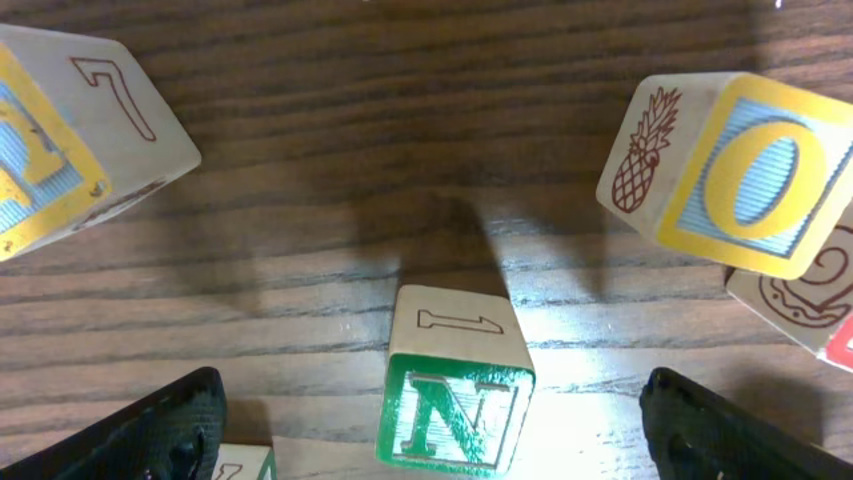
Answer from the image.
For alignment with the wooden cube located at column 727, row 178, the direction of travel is right.
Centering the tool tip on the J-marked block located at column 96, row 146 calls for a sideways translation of 0.055 m to the left.
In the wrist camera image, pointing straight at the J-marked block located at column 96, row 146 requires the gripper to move up.
